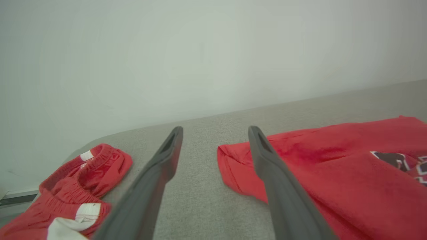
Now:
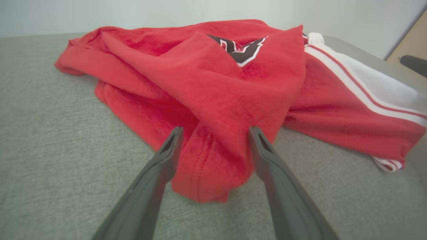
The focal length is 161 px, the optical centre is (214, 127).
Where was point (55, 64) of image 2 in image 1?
[223, 180]
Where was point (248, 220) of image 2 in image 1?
out of view
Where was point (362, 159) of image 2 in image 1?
out of view
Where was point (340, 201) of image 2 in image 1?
out of view
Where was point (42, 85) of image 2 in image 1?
[225, 211]
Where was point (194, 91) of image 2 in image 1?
out of view
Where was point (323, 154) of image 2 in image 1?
out of view
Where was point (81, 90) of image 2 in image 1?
[265, 220]
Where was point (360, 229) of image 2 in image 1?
out of view
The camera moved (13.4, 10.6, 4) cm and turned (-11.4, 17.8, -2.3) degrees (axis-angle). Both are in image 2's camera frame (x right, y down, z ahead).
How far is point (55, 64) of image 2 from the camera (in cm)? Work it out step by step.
Same point in image 1: (223, 180)
Lens distortion: too large to triangulate
Depth ~ 18.3 cm
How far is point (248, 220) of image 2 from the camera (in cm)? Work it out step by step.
Same point in image 1: out of view, so can't triangulate
Depth ~ 11.6 cm
